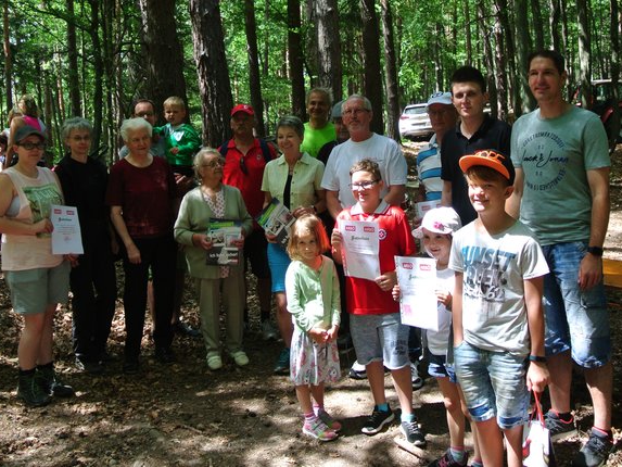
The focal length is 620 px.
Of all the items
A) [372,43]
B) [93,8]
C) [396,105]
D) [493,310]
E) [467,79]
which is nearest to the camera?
[493,310]

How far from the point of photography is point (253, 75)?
17.3m

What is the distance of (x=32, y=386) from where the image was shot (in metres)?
4.71

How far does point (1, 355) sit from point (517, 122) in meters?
5.03

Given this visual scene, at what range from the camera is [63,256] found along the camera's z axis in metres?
4.77

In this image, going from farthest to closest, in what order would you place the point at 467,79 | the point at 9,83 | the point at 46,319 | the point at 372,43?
the point at 9,83
the point at 372,43
the point at 46,319
the point at 467,79

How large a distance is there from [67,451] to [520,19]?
12.2m

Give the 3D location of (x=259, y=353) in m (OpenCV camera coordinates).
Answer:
(-0.47, 1.12, 5.74)

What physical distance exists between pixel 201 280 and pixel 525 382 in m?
3.10

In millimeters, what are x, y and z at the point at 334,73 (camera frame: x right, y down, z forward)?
(318, -2131, 8201)

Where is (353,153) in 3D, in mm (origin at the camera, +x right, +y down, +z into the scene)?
(321, -604, 4666)

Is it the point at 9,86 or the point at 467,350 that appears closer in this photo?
the point at 467,350

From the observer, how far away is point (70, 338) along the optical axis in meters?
6.29

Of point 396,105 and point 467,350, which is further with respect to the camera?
point 396,105

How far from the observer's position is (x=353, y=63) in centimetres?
2138

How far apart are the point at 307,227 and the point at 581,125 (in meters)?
1.77

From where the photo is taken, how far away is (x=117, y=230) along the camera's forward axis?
507 cm

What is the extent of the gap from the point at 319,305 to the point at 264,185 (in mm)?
1581

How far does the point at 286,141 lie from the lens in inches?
197

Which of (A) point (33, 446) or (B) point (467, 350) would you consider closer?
(B) point (467, 350)

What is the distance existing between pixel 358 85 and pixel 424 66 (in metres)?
9.07

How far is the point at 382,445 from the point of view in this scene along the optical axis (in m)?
3.92

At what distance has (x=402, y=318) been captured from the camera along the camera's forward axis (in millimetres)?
3700
